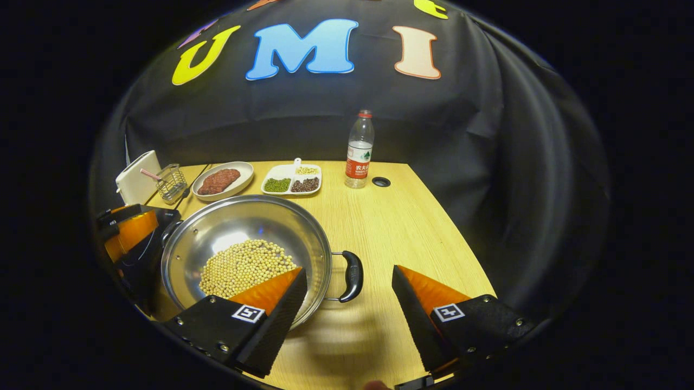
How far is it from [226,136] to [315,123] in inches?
13.24

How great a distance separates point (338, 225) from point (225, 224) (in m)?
0.220

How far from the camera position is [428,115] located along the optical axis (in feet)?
1.570

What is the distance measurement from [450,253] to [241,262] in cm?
37.0

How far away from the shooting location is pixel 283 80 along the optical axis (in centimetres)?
38.6

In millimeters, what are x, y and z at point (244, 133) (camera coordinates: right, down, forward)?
(-356, -256, 483)

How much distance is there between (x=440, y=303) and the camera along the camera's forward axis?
3.03 inches

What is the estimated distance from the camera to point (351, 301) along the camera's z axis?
0.205 metres

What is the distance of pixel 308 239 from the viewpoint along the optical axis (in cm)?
23.7

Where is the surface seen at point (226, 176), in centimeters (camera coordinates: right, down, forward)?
(-35.5, -7.5, 41.7)

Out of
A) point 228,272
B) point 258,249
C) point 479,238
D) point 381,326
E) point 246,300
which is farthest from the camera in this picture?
point 479,238

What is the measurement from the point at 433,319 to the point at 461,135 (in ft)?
2.218

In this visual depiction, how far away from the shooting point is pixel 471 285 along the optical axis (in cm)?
21.1

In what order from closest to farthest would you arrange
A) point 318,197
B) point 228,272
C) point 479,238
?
point 228,272 < point 318,197 < point 479,238

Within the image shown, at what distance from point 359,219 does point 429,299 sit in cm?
27.6

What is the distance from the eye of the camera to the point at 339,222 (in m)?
0.349

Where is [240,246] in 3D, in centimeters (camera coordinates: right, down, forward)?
(-18.4, 9.1, 24.7)

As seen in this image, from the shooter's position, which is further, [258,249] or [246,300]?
[258,249]

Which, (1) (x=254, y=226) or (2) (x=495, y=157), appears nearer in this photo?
(1) (x=254, y=226)

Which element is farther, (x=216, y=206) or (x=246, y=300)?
(x=216, y=206)

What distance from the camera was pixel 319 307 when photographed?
19.4cm

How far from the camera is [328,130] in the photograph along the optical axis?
1.699 ft

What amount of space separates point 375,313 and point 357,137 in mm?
386
